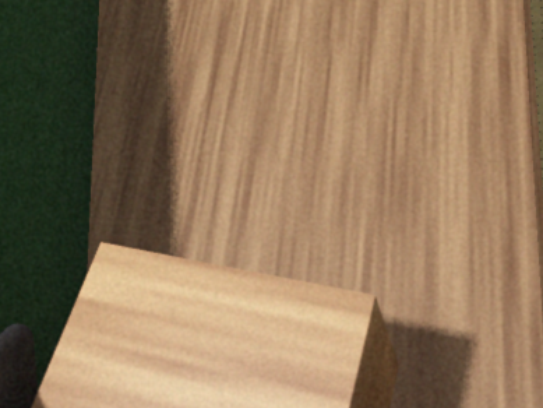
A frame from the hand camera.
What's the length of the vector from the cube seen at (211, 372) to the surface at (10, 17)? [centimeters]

10.0 centimetres

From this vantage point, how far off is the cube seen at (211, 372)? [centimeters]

9.1 centimetres

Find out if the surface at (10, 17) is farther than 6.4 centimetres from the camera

yes

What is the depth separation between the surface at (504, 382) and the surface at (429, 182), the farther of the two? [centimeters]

2.3 centimetres

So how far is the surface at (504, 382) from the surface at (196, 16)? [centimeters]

13.0 centimetres

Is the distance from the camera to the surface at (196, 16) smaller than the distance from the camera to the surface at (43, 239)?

no

